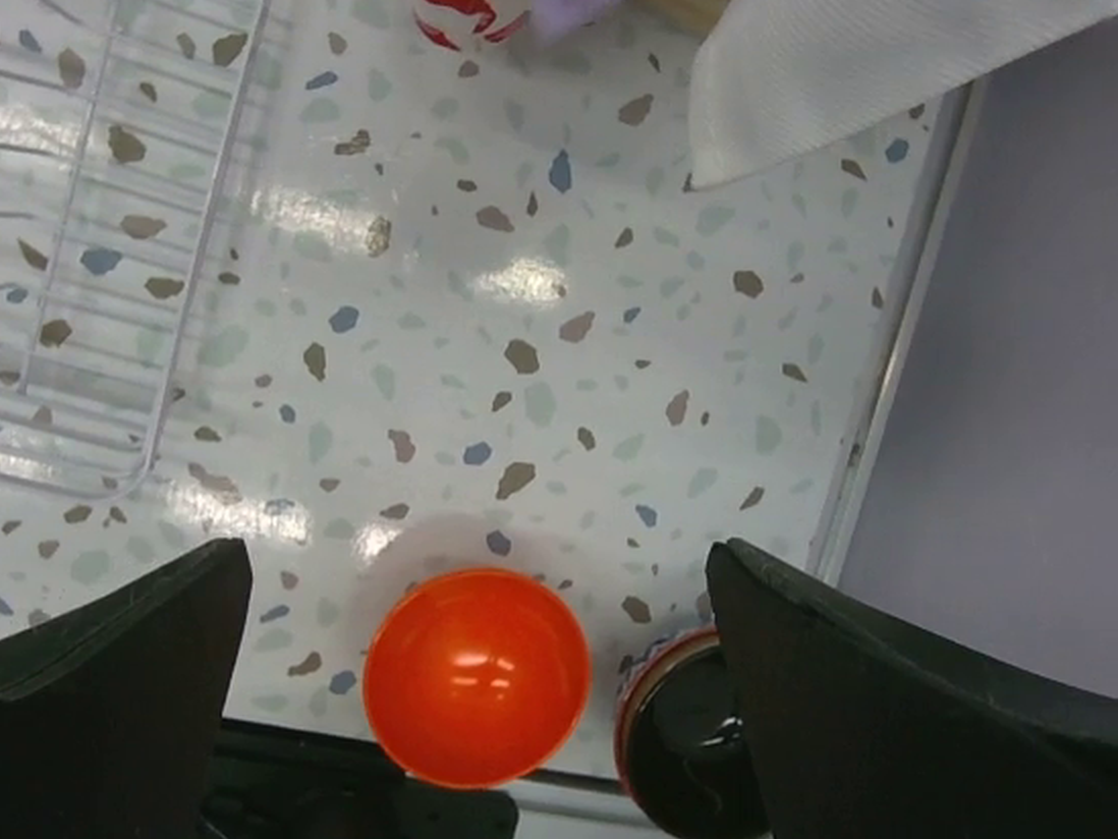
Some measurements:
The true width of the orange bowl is 11.4 centimeters.
